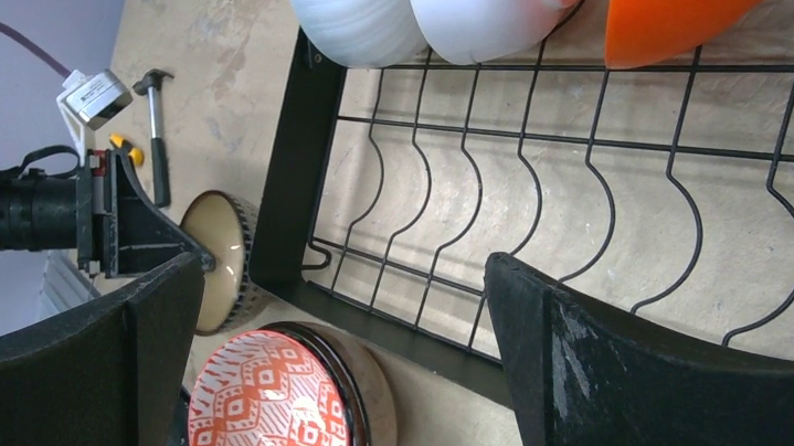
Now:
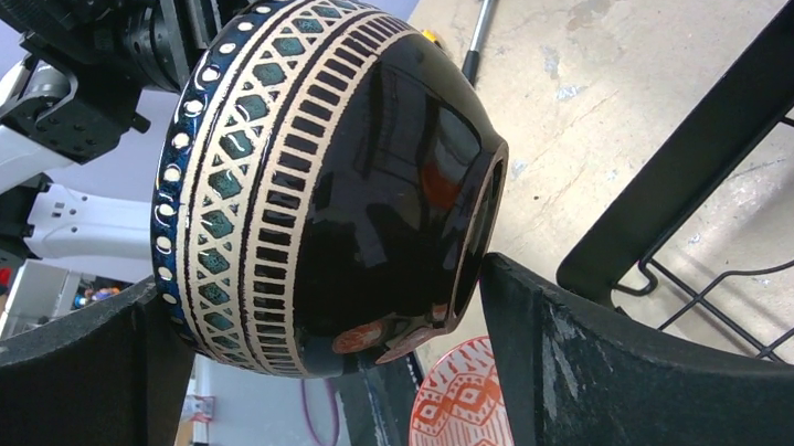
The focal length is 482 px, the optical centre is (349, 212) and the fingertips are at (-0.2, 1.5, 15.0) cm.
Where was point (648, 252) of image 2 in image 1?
[309, 234]
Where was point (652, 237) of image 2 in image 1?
[306, 223]
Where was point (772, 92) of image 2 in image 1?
[321, 102]
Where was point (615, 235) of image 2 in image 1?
[280, 232]
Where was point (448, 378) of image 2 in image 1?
[209, 400]
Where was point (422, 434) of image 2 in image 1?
out of view
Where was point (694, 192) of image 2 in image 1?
[315, 179]
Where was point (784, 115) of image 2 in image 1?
[337, 114]
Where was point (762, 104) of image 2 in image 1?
[320, 111]
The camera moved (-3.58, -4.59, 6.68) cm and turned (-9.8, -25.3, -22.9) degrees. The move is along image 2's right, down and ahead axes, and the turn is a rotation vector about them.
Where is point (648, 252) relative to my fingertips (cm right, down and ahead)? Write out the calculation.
Match in image 1: (309, 234)
Lens distortion: small
Corrected for the turn = (309, 234) rotated by (9.8, 25.3, 22.9) degrees = (536, 177)
Disparity in x = 536 - 648 = -112 px
Pixels from centre = 536 - 349 = 187 px
Depth = (focal length * move right - pixels from centre * move ahead) / disparity = (482 * (-3.58) - 187 * 6.68) / (-112) = (-1725.56 - 1249.16) / (-112) = -2974.72 / (-112) = 26.6 cm
Right of the camera: about 16.8 cm
Down from the camera: about 2.2 cm
Offset = (right, down, depth) - fingertips = (16.8, 2.2, 26.6) - (-0.2, 1.5, 15.0) = (17.0, 0.7, 11.6) cm
Would closing now pinch that exact spot? no
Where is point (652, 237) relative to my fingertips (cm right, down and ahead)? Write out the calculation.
Match in image 1: (306, 223)
Lens distortion: small
Corrected for the turn = (306, 223) rotated by (9.8, 25.3, 22.9) degrees = (538, 165)
Disparity in x = 538 - 652 = -114 px
Pixels from centre = 538 - 349 = 189 px
Depth = (focal length * move right - pixels from centre * move ahead) / disparity = (482 * (-3.58) - 189 * 6.68) / (-114) = (-1725.56 - 1262.52) / (-114) = -2988.08 / (-114) = 26.2 cm
Right of the camera: about 16.7 cm
Down from the camera: about 1.4 cm
Offset = (right, down, depth) - fingertips = (16.7, 1.4, 26.2) - (-0.2, 1.5, 15.0) = (16.9, -0.1, 11.2) cm
Would closing now pinch that exact spot? no
